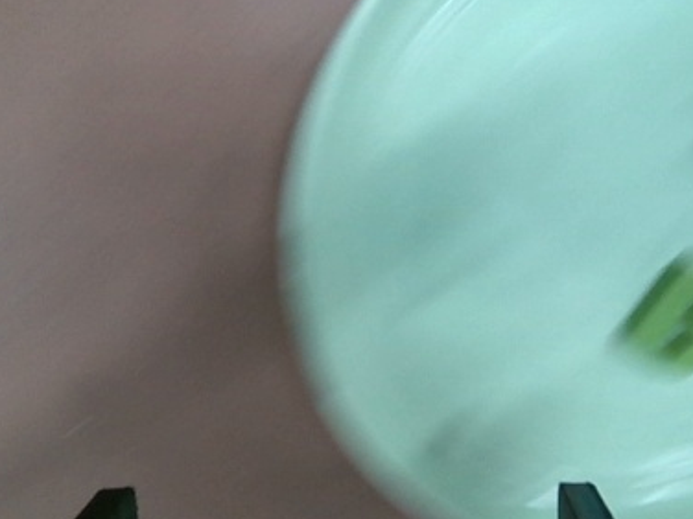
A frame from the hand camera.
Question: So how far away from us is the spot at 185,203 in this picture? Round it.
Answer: Looks like 20 centimeters.

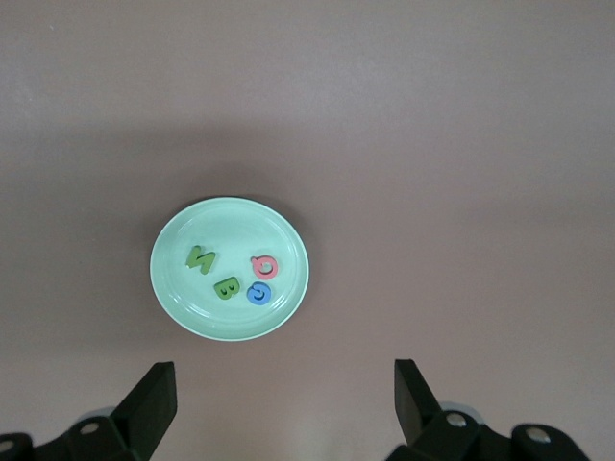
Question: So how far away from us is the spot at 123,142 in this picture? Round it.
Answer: Looks like 44 centimeters.

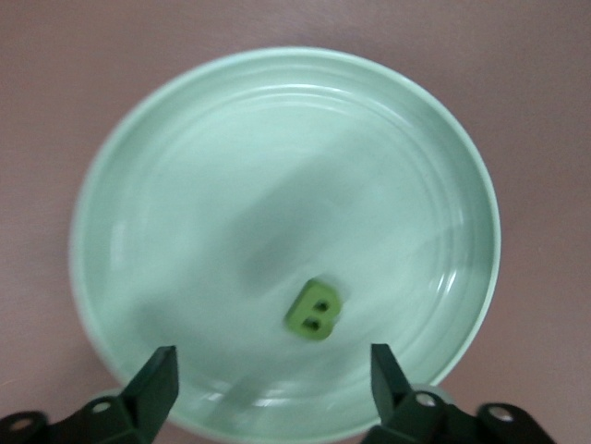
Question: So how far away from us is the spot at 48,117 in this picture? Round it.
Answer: Looks like 16 centimeters.

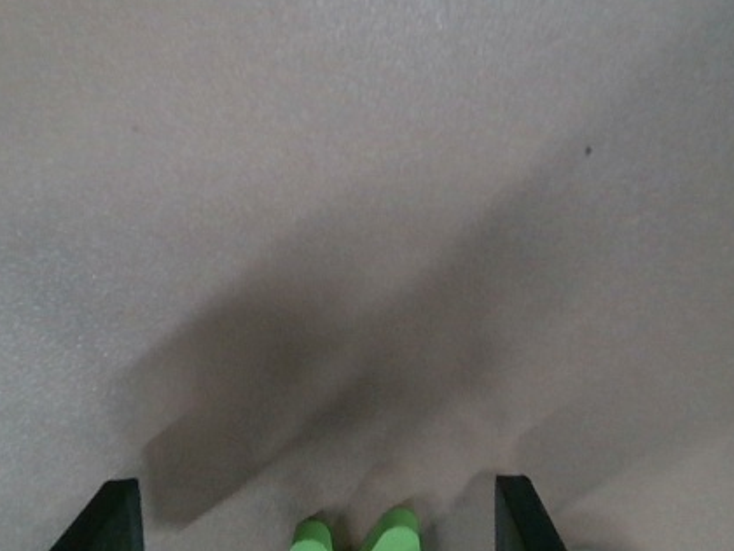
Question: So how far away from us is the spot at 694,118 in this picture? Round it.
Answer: Looks like 14 centimeters.

